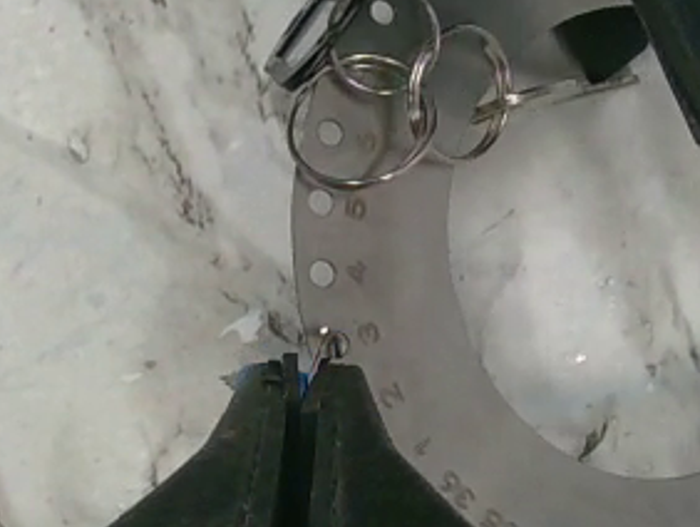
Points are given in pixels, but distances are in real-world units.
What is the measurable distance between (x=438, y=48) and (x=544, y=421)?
87mm

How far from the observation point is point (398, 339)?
16.9 centimetres

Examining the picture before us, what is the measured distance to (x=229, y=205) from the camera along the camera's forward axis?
0.209 m

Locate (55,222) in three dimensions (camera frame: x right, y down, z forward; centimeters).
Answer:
(-6.4, -0.9, 21.0)

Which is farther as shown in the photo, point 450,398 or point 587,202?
point 587,202

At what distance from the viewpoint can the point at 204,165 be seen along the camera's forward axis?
208 mm

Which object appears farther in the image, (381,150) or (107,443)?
(107,443)

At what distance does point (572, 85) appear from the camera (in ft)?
0.633

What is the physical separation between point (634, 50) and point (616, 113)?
15 millimetres

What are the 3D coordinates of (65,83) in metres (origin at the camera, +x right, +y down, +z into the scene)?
(-0.061, -0.038, 0.207)

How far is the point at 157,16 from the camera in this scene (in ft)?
0.674

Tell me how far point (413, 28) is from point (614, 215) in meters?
0.065

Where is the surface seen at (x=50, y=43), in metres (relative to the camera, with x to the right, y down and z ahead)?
(-0.064, -0.047, 0.207)

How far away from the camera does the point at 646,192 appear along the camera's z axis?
0.205m

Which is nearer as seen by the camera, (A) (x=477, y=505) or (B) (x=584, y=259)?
(A) (x=477, y=505)

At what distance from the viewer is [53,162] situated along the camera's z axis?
209mm

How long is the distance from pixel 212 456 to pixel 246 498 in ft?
0.043

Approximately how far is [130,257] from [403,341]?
0.071 meters

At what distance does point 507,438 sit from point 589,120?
0.231 ft

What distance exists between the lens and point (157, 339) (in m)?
0.212

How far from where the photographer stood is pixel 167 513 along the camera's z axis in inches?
3.44
